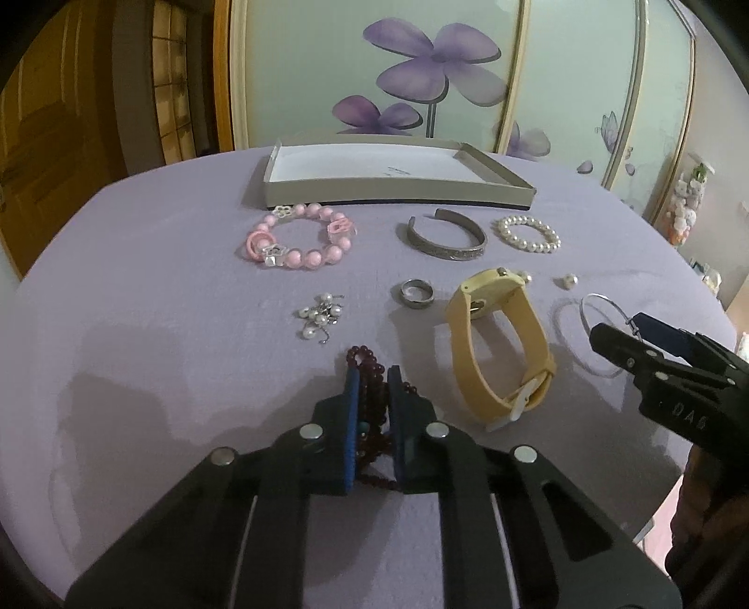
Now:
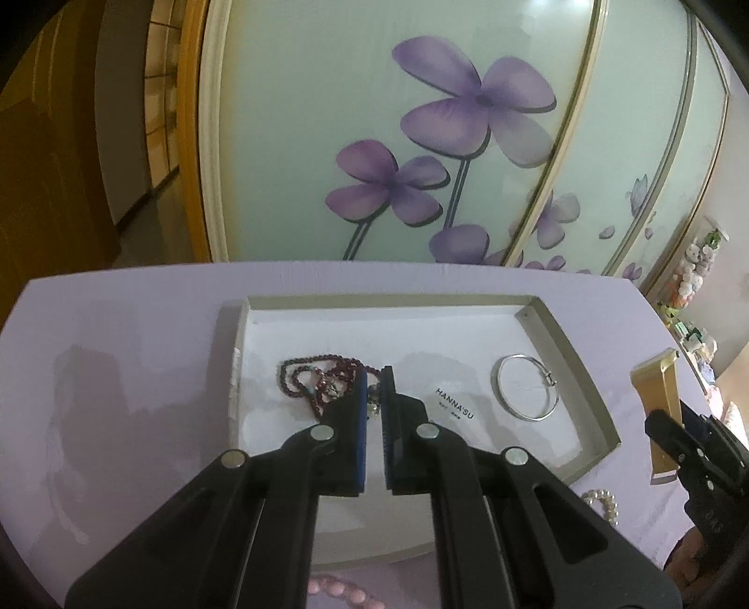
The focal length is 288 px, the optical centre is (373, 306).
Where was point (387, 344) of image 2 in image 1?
[359, 156]
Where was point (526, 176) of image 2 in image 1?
[488, 113]
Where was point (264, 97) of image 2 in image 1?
[277, 72]
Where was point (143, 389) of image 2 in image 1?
[211, 180]
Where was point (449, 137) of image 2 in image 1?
[415, 87]
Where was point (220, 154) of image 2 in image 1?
[246, 115]
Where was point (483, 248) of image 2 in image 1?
hidden
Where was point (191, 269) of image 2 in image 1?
[240, 150]
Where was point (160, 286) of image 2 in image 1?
[220, 157]
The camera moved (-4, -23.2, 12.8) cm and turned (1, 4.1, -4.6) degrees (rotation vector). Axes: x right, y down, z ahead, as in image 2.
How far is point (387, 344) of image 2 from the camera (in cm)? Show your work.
In image 1: (359, 156)
Lens distortion: too large to triangulate
Estimated depth ≈ 23.2 cm
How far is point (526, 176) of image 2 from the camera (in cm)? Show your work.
In image 1: (488, 113)
Lens distortion: too large to triangulate
Estimated depth ≈ 62.0 cm
